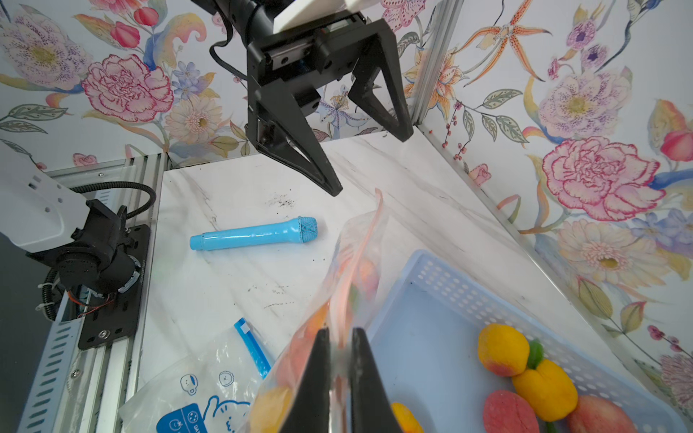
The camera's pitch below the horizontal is 52 degrees.
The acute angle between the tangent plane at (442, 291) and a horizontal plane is 84 degrees.
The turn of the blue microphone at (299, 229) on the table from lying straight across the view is 7 degrees.
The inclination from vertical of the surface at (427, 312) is 88 degrees.
